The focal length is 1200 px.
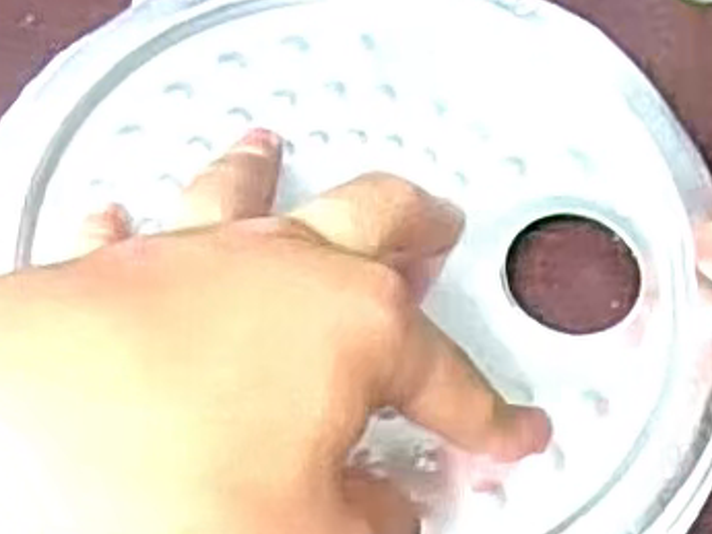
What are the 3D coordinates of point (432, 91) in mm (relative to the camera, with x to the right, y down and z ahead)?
(20, -46, 325)

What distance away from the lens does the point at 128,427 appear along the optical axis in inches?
6.68

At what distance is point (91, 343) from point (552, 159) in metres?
0.174

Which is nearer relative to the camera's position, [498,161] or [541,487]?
[541,487]

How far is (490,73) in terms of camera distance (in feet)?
1.078

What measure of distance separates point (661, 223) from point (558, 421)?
0.196 ft

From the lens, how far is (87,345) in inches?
6.92

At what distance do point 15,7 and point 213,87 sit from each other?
2.79 inches

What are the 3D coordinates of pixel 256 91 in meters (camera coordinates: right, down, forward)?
(-0.027, -0.047, 0.322)

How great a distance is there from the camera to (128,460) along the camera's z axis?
168mm

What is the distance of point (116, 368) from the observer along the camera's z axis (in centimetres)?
17.4

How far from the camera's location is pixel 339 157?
1.036 feet

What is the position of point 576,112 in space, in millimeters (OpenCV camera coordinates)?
(58, -40, 325)

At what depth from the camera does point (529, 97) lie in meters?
0.327

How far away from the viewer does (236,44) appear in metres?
0.326

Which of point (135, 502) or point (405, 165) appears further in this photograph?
point (405, 165)

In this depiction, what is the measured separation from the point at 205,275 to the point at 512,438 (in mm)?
99

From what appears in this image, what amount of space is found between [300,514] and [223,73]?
166 mm

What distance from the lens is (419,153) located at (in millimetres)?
319

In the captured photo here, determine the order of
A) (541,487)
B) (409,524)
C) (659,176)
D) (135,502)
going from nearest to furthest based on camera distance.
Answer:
(135,502)
(409,524)
(541,487)
(659,176)

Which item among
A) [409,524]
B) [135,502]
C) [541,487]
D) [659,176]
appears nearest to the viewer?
[135,502]

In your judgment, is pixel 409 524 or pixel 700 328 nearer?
pixel 409 524

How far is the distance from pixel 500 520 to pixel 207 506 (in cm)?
11.3
